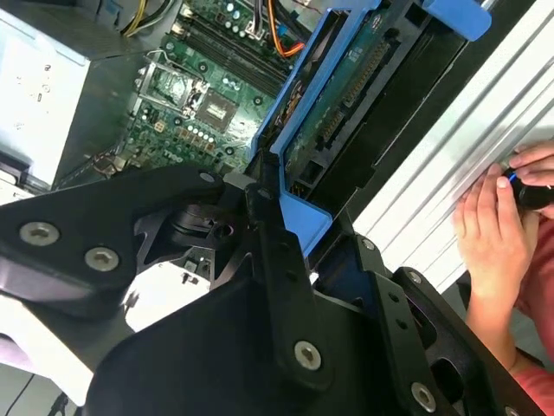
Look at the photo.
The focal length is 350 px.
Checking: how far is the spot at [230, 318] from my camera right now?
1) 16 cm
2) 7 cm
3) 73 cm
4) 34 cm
2) 7 cm

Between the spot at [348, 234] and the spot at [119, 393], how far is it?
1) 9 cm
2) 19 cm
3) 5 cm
1) 9 cm

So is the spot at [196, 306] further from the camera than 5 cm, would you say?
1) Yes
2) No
1) Yes

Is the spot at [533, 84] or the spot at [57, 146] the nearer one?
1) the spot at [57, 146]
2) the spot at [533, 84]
1) the spot at [57, 146]

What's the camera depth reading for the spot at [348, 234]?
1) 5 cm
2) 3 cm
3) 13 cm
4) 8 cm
3) 13 cm

